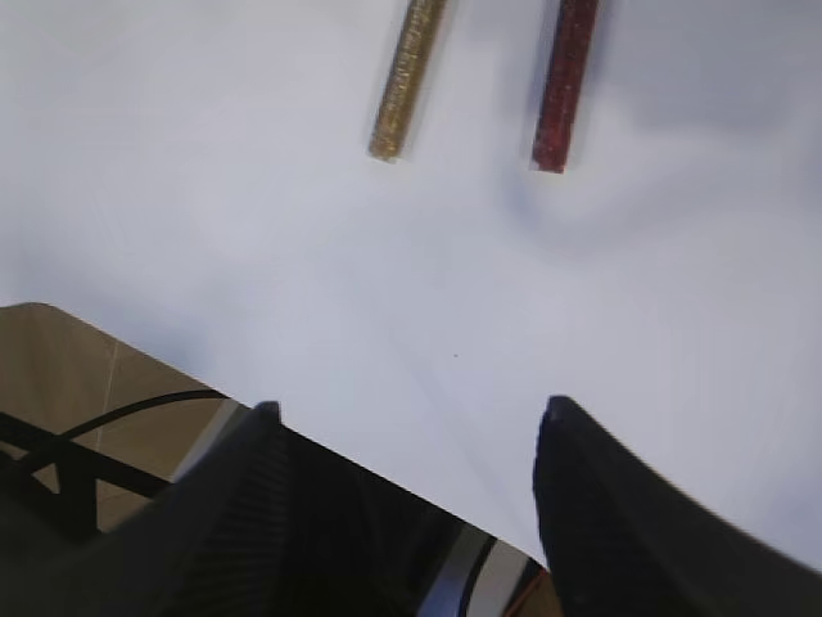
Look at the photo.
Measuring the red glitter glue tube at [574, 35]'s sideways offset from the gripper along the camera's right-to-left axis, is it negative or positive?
negative

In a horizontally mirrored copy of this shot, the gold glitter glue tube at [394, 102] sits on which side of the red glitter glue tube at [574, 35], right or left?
right

